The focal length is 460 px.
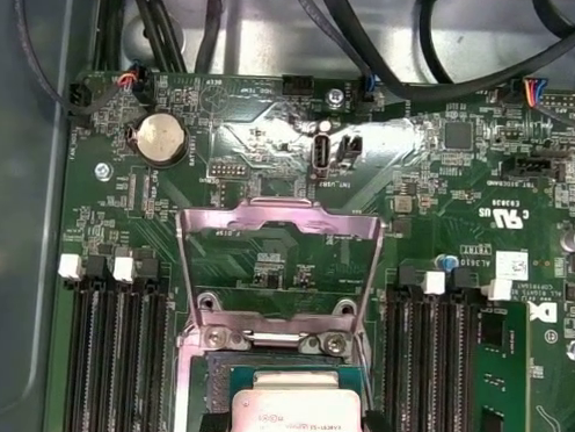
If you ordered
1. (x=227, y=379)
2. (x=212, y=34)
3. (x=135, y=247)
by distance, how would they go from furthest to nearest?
(x=212, y=34)
(x=135, y=247)
(x=227, y=379)

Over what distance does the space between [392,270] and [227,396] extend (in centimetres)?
8.1

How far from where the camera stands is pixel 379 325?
0.18 meters

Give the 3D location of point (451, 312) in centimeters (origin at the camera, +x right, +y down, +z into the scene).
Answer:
(6.4, 3.8, 17.9)

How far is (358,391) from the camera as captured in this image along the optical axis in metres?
0.15

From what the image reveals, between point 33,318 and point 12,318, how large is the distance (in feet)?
0.04

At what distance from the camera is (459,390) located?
0.575ft

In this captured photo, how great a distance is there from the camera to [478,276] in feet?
0.61

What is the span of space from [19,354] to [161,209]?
7.6 cm

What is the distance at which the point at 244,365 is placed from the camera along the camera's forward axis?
152mm

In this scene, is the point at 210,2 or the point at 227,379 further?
the point at 210,2

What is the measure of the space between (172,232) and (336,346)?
8.0 centimetres

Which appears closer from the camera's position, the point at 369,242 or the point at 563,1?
the point at 369,242

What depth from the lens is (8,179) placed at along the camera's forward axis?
0.504ft

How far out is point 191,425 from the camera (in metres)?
0.17

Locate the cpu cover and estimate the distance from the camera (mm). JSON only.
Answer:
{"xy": [284, 217], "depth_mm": 188}

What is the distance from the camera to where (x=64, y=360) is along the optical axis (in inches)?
6.89

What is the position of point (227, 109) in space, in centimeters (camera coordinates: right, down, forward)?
(-2.5, -4.4, 19.5)

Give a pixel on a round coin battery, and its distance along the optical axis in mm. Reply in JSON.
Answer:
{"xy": [158, 136], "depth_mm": 186}
